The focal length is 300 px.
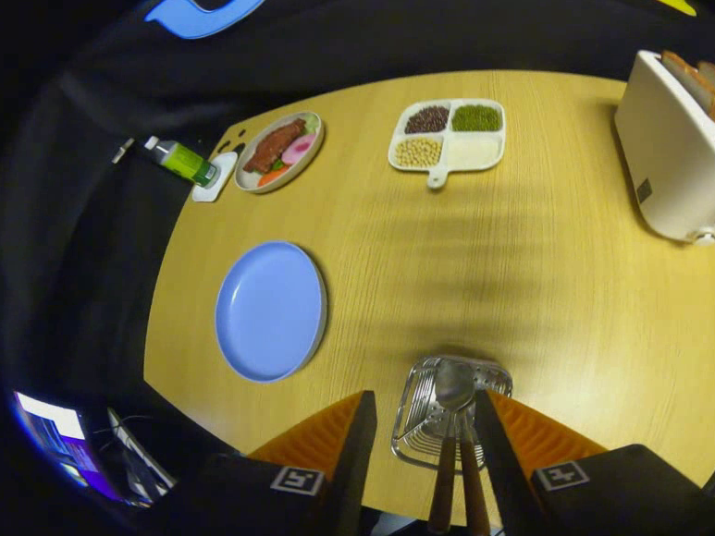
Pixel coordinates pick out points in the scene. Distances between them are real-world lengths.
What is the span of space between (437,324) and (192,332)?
45.5 cm

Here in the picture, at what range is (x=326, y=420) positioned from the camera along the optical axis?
111mm

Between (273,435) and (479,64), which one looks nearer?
(273,435)

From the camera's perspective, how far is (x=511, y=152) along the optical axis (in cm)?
32.1

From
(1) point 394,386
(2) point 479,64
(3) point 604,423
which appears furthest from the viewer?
(2) point 479,64

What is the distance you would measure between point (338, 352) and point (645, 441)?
1.172 ft

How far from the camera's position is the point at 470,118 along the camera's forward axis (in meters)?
0.357

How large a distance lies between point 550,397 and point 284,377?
0.296 meters

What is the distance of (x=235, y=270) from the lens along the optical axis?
44.4cm

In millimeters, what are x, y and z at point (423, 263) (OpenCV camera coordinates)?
(72, -5, 328)

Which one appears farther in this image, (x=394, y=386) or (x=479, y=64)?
(x=479, y=64)

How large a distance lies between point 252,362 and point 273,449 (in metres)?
0.335

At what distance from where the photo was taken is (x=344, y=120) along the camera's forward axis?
0.506m

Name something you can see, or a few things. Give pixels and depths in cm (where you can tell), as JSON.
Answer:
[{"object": "table", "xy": [566, 305], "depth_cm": 23.4}, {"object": "wire cutlery holder", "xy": [418, 416]}, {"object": "fork", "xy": [471, 481]}]

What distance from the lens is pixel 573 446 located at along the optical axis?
0.065 metres

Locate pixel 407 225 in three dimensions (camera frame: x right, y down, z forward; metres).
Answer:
(0.058, -0.058, 0.355)

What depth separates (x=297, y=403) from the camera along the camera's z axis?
1.135 ft

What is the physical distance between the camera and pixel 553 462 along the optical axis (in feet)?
0.197
